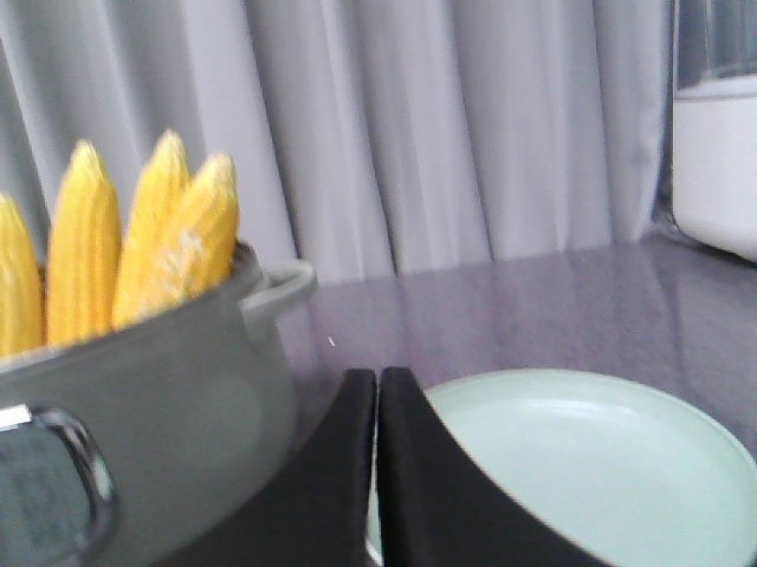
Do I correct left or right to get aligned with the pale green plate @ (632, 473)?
Right
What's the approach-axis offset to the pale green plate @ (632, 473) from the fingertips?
14.9 cm
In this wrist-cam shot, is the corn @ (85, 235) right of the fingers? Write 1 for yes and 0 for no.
0
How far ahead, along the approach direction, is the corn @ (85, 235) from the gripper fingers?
29.7 cm
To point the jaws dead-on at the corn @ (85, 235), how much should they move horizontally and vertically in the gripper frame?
Left by 20.3 cm, down by 5.8 cm
